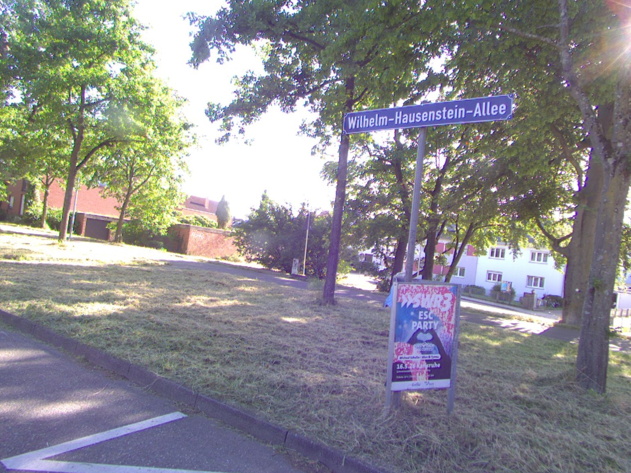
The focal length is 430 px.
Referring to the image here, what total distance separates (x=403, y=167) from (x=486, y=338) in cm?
1713

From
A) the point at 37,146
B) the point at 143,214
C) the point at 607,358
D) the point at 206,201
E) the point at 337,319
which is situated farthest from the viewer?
the point at 206,201

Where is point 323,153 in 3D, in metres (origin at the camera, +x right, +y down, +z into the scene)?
(0.22, -2.28, 12.30)

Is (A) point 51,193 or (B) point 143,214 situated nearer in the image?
(B) point 143,214

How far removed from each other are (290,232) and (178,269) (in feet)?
30.1

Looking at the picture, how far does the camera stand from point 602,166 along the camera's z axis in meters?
5.04

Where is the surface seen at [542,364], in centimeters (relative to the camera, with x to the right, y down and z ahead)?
(345, 187, 651)

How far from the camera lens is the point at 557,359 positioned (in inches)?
293

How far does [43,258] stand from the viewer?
13573 mm

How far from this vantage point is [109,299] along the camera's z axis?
294 inches

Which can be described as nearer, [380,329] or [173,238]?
[380,329]

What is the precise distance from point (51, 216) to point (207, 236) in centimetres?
1556

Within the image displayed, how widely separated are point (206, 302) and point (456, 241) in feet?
65.2

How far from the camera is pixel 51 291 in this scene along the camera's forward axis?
7.39 metres

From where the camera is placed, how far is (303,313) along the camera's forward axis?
8657 millimetres

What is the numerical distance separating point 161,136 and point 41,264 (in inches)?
305

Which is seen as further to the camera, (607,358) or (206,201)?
(206,201)

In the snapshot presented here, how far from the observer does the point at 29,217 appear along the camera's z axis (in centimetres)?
3881

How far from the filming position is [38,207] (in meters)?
39.7

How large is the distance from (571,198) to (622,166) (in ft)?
47.0

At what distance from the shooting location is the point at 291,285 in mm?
16219

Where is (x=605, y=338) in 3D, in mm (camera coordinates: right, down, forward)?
(3289, 1116, 4888)

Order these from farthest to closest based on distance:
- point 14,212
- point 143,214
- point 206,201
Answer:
point 206,201 → point 14,212 → point 143,214
